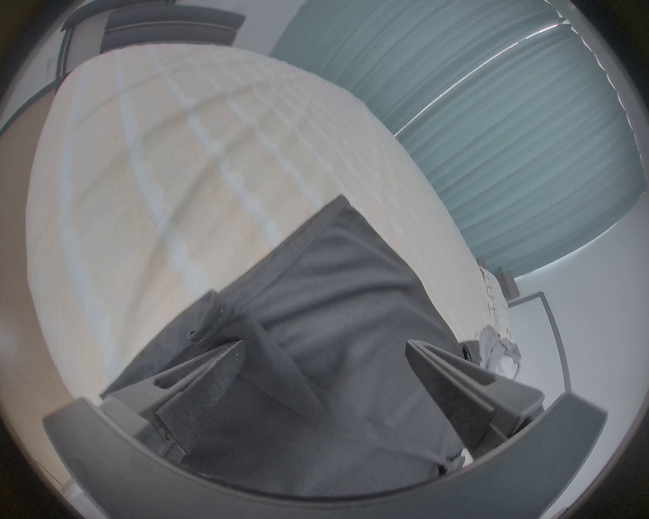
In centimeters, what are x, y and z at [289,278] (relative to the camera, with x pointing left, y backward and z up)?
(2.8, -14.5, -1.6)

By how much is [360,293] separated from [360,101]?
1309mm

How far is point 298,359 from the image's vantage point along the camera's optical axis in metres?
0.120

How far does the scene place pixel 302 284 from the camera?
149 mm

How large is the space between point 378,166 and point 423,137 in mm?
1133

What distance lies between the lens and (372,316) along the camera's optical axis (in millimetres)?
183

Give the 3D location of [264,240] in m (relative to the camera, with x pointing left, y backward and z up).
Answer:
(0.051, -0.149, 0.017)

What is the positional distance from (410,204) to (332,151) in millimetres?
285

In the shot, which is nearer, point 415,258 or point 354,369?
point 354,369

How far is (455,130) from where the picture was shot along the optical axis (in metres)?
0.913

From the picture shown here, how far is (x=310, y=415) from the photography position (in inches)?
4.15

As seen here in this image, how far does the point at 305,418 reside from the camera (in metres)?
0.102

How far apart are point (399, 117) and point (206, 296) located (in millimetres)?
1630

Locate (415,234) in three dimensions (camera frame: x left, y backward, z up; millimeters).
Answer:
(-218, -383, 60)

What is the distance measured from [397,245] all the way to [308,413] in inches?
10.93

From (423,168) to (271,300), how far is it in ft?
5.167

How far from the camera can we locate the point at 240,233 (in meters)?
0.137

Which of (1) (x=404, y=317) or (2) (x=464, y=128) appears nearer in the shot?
(1) (x=404, y=317)

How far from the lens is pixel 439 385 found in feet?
0.182

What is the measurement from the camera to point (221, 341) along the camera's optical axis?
92mm

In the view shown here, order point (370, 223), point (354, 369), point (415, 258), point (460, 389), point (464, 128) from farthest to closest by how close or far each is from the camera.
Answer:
point (464, 128) > point (415, 258) > point (370, 223) > point (354, 369) > point (460, 389)

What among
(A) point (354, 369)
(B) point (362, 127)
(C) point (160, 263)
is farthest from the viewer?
(B) point (362, 127)
